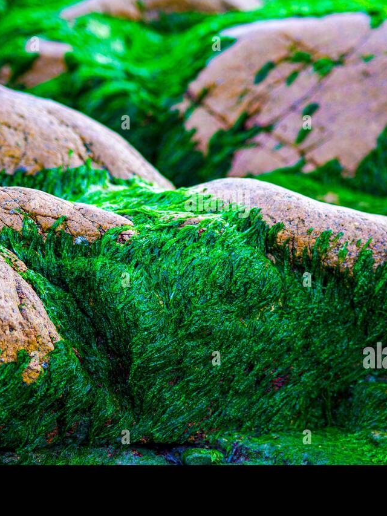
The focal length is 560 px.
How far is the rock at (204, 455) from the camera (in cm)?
375.6
